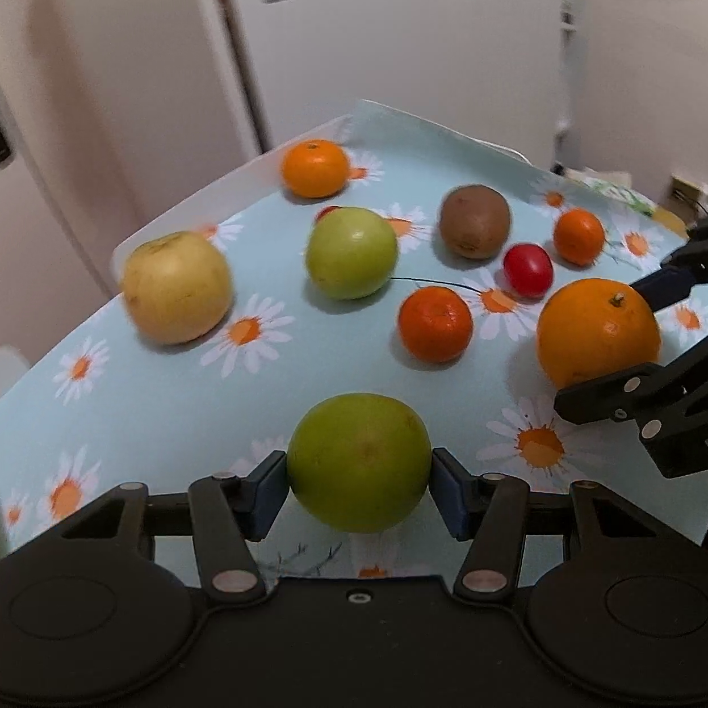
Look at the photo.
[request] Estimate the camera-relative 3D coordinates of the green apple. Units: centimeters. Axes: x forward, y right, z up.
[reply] (12.3, 0.0, -2.9)
